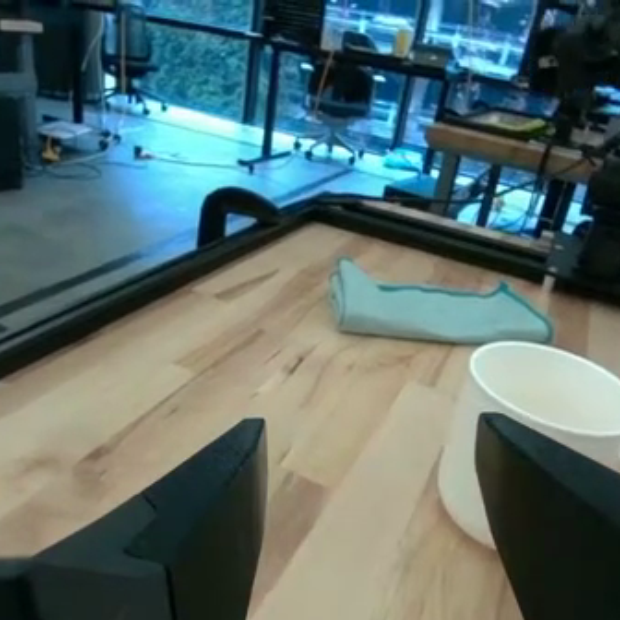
The hand is nearer to either the white mug at 532,381 or the cloth at 384,310, and that one is the white mug.
